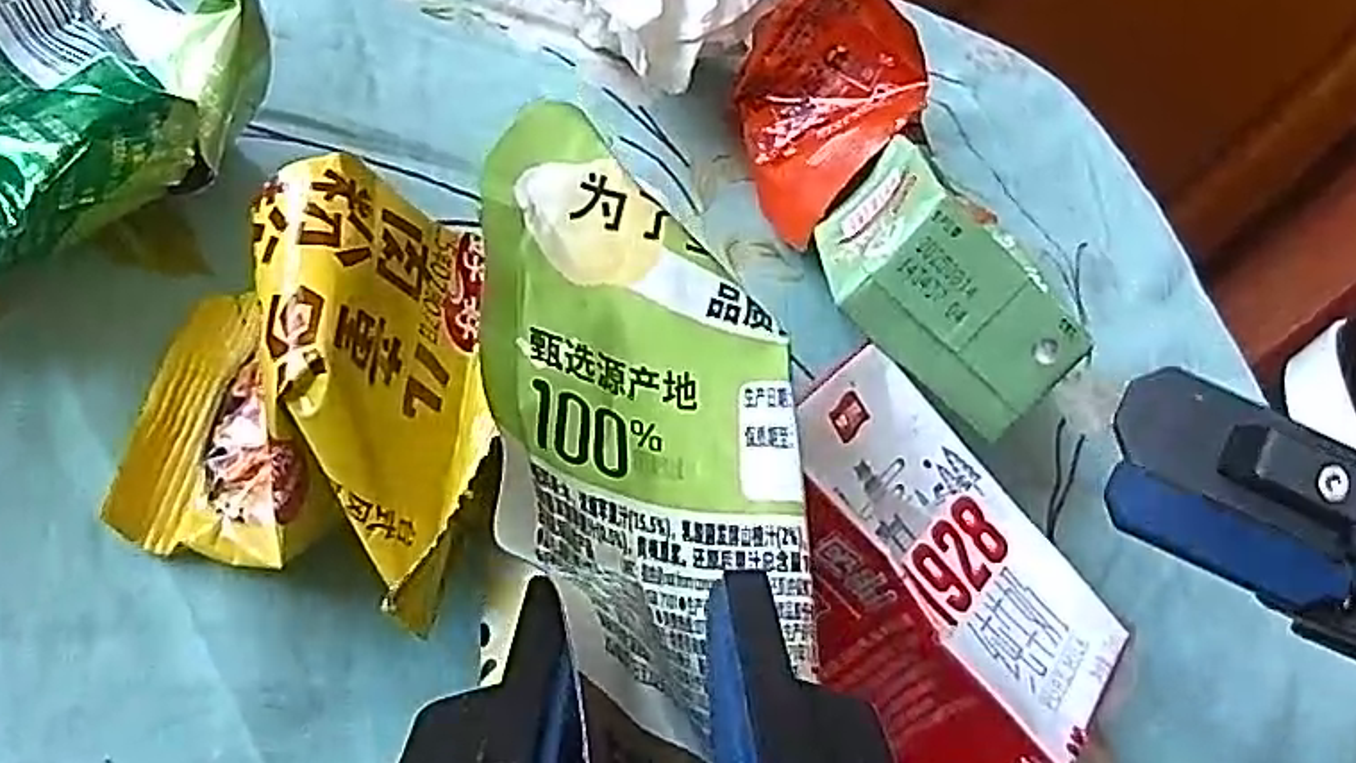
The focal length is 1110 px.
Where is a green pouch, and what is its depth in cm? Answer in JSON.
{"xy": [645, 404], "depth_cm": 12.2}
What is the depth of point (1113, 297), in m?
0.37
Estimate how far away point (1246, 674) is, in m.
0.27
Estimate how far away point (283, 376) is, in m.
0.13
